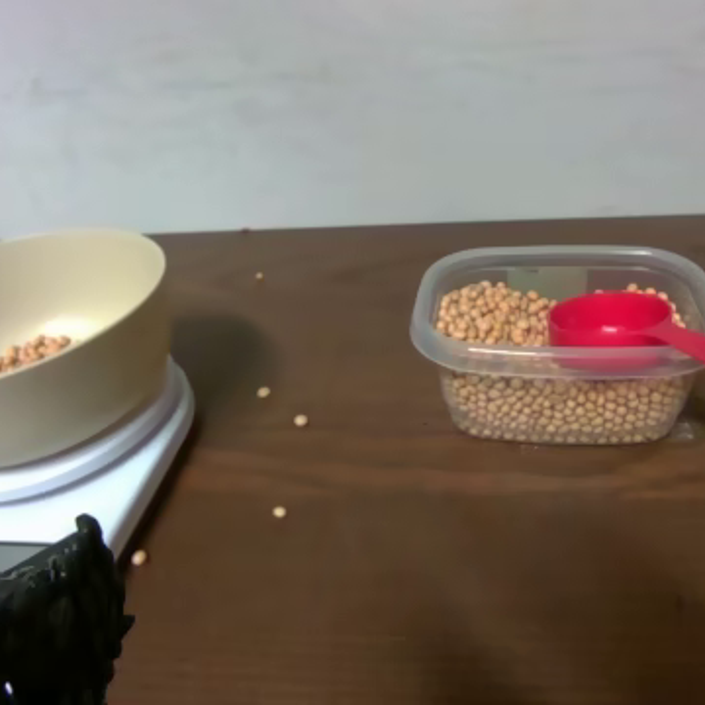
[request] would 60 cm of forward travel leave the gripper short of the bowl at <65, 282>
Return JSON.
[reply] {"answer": false}
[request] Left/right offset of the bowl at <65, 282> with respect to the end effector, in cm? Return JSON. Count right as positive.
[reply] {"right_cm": -22.1}
